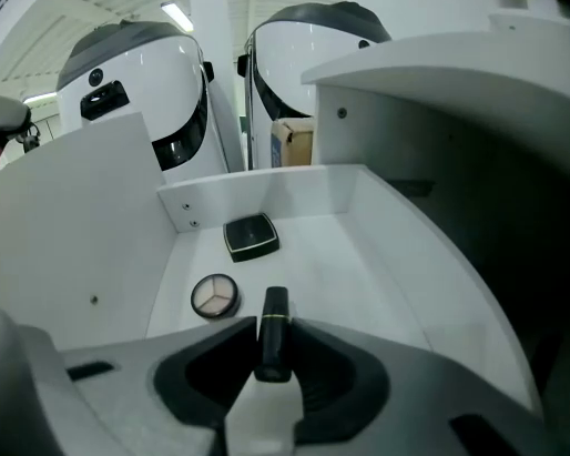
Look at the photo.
Operator: please estimate depth for point (x=400, y=283)
Robot: about 163 millimeters
Operator: What distance separates point (x=332, y=182) from the camera?
Robot: about 231 millimeters
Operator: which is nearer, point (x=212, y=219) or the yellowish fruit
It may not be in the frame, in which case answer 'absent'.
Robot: absent
Operator: Give a pixel on a black lipstick, and its distance along the optical axis in millimeters. It may not be in the frame, in which case answer 'absent'.
Robot: (x=275, y=315), 107 millimeters
